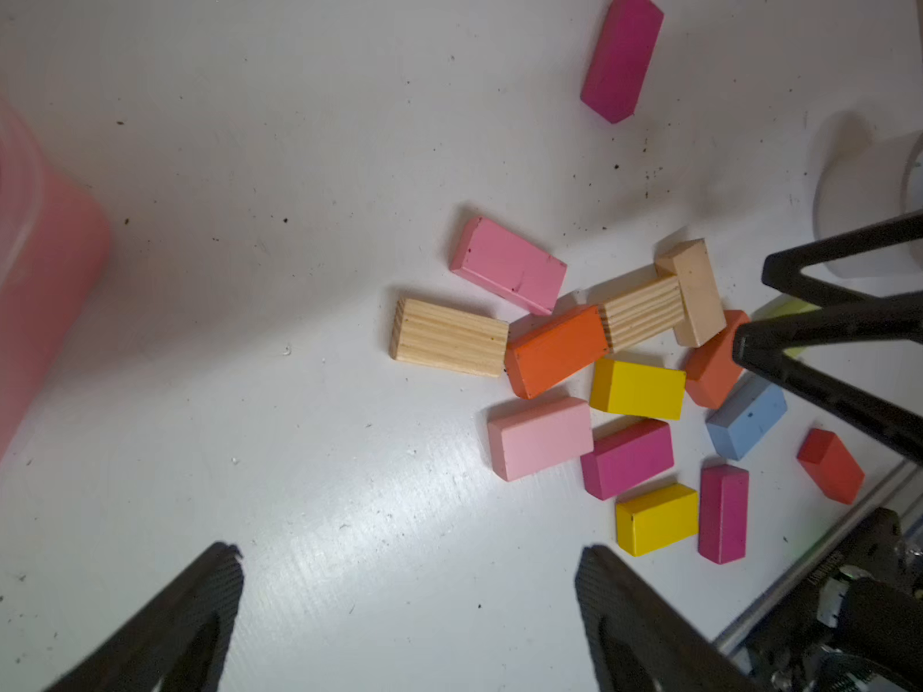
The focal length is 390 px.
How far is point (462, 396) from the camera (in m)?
0.21
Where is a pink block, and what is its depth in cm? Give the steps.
Position in the image: (496, 258)
Edge pixels: (496, 294), (523, 239)
Span in pixels = sqrt((523 - 496)**2 + (294 - 239)**2) = 61 px
Actual span ~ 3.0 cm
Depth = focal length * actual span / span in pixels = 390 * 3.0 / 61 = 19.2 cm
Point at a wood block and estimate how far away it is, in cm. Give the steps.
Position in the image: (438, 337)
Edge pixels: (444, 368), (454, 310)
Span in pixels = sqrt((454 - 444)**2 + (368 - 310)**2) = 59 px
Actual span ~ 2.8 cm
Depth = focal length * actual span / span in pixels = 390 * 2.8 / 59 = 18.5 cm
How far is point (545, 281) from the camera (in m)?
0.21
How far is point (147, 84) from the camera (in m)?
0.16
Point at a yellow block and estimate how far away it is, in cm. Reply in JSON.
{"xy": [657, 520], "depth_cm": 24.8}
